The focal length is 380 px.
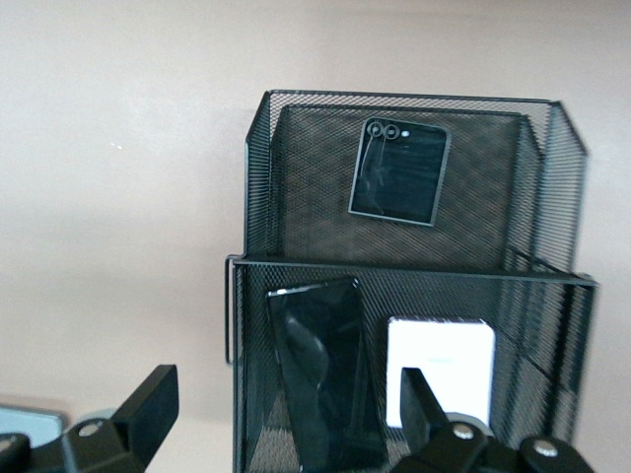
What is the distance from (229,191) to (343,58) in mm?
183

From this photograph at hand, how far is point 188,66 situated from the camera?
401 millimetres

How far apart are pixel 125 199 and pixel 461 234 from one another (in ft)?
1.216

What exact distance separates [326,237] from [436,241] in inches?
4.56

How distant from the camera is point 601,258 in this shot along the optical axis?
391 millimetres

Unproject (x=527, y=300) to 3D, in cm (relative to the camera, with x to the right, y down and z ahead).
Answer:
(18.8, 5.6, 34.0)

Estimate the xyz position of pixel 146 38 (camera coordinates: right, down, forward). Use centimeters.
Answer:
(-18.2, -21.1, 40.1)

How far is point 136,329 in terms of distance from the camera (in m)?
0.449

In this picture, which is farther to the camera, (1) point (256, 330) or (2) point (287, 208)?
(2) point (287, 208)

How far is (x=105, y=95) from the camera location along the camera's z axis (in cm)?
41.3

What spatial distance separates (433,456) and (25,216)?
0.515 meters

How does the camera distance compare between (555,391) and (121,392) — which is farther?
(121,392)

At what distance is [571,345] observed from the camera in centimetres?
27.1

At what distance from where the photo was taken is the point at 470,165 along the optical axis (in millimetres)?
389

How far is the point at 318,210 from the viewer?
0.410m

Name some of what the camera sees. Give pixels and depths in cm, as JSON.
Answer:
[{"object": "small black phone", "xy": [399, 172], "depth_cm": 32.0}, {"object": "lilac phone", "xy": [441, 370], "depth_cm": 27.8}, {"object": "slab", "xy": [320, 378], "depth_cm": 29.2}]

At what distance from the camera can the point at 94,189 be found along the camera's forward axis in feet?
1.408

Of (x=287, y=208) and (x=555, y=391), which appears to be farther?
(x=287, y=208)
